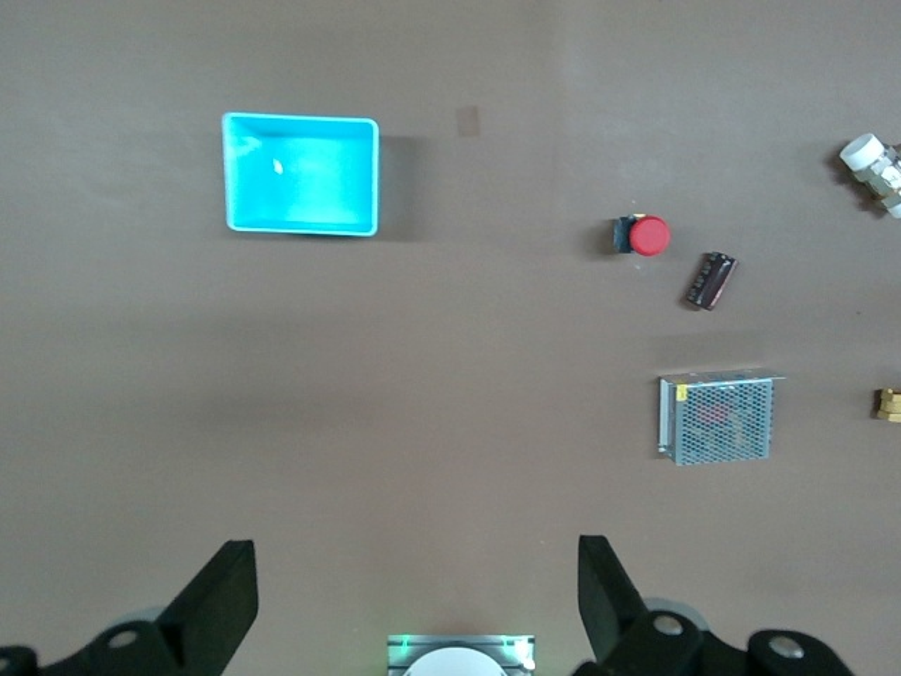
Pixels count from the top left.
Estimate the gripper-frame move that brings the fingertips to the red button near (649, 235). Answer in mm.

right by 199 mm, up by 135 mm, forward by 380 mm

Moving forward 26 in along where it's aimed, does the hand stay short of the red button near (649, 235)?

no

